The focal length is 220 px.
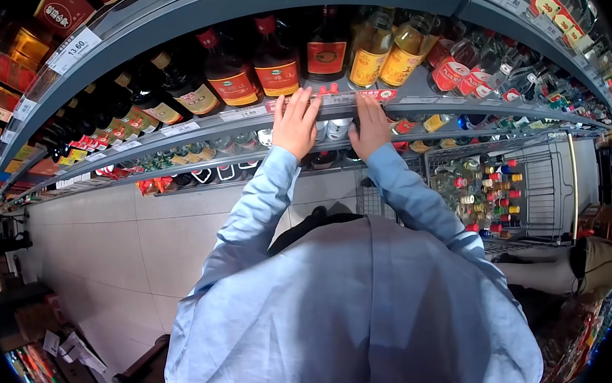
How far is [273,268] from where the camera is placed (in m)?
0.213

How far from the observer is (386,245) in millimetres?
242

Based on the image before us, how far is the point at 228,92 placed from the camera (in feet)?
1.265

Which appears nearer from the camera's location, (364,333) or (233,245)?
(364,333)

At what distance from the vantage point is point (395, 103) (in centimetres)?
45.3

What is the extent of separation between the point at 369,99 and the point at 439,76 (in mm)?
211

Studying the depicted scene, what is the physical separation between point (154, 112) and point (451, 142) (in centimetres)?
129.3

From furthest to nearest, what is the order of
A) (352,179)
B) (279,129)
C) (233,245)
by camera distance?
(352,179)
(279,129)
(233,245)

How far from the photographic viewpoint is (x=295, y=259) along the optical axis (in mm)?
221

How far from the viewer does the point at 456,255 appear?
22.0 cm

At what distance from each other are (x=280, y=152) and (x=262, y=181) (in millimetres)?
65

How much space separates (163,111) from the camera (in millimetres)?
376

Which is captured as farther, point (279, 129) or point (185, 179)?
point (185, 179)

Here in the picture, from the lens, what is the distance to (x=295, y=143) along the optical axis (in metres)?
0.417

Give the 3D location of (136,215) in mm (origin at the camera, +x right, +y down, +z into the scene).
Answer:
(-1263, 194, 1308)

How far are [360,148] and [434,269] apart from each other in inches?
10.85

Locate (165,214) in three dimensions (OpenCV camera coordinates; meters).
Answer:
(-0.961, 0.167, 1.314)

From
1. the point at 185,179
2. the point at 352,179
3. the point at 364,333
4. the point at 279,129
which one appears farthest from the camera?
the point at 352,179

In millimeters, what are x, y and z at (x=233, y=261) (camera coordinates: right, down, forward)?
(-105, 103, 303)

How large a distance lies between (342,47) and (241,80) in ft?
0.643

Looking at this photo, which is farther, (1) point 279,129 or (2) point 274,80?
(1) point 279,129

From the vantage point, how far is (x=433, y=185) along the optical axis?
73.3 cm

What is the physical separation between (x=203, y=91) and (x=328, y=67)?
0.852 feet
